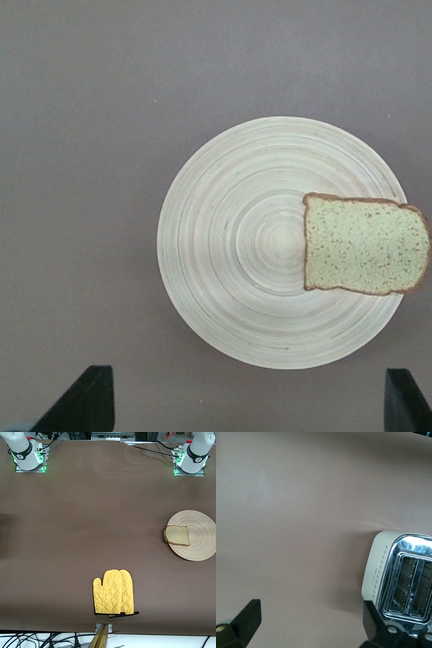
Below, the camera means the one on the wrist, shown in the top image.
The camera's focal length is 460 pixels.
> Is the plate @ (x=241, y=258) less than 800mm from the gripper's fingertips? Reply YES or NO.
YES.
